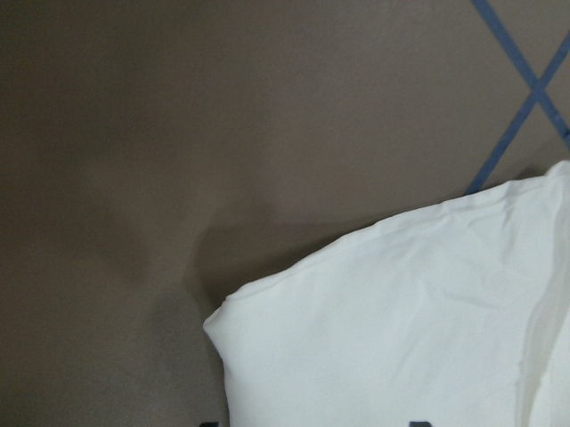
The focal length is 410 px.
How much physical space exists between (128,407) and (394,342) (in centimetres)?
16.4

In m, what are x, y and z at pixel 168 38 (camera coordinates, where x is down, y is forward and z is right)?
(-0.079, 0.185, -0.052)

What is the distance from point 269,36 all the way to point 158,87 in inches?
2.41

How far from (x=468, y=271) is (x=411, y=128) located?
11.2cm

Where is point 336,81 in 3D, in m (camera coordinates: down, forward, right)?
(-0.073, 0.225, 0.028)

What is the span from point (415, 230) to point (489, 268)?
0.076m

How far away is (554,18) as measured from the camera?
28.5 centimetres

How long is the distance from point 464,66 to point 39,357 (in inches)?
11.16

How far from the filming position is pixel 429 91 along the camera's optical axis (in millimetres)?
252

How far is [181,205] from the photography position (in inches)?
7.96

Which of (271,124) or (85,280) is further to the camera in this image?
(271,124)

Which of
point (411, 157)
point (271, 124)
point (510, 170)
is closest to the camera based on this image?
point (271, 124)

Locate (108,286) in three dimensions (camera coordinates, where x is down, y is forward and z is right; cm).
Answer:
(3.4, 19.6, -8.4)

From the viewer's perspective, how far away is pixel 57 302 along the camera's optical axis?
7.40 inches

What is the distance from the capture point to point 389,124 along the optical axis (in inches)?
9.67

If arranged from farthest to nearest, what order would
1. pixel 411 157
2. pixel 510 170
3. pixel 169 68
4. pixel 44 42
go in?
pixel 510 170 → pixel 411 157 → pixel 169 68 → pixel 44 42

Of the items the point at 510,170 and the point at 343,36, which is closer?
the point at 343,36

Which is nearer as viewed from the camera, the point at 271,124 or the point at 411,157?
the point at 271,124

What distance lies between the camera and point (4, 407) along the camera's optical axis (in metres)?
0.186

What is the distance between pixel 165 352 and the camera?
8.41 inches

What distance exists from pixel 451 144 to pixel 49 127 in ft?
0.744

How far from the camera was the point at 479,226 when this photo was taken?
0.289m

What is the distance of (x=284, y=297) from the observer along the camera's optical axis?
232 millimetres
